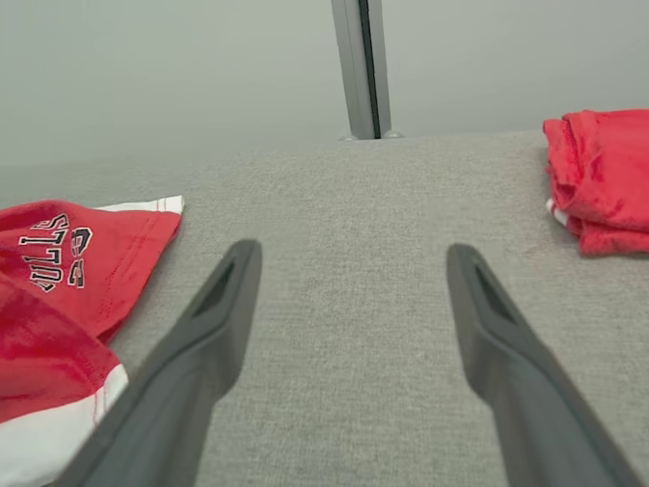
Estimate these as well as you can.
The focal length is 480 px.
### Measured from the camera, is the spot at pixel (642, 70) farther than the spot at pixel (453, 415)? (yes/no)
yes

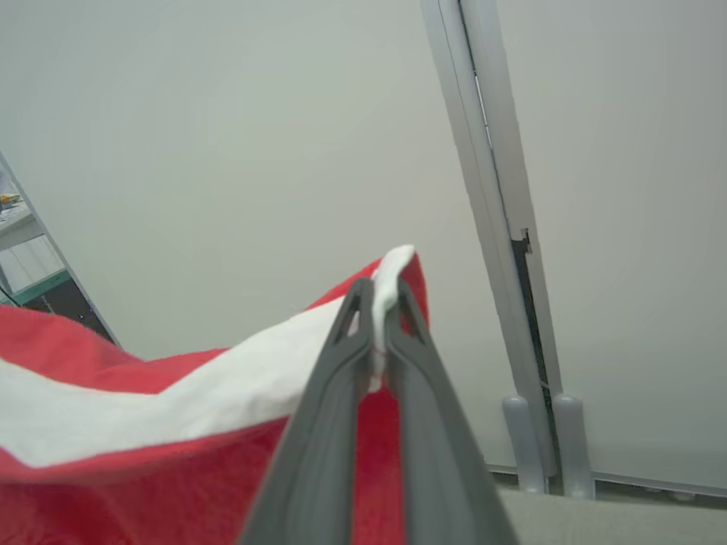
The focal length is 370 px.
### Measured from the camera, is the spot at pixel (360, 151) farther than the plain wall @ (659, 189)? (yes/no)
yes

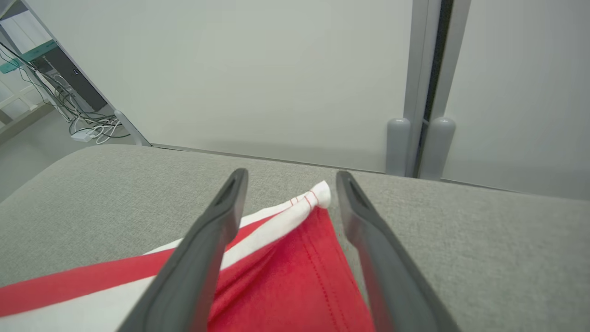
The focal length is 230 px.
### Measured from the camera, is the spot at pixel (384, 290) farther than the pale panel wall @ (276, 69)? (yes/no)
no

